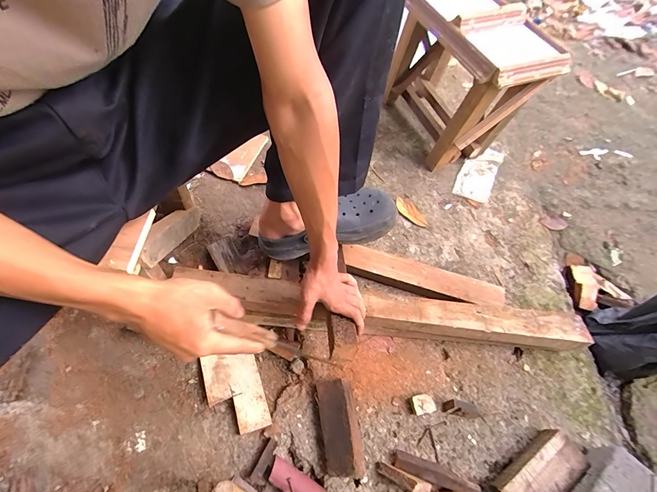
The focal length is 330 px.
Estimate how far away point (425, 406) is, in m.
0.600
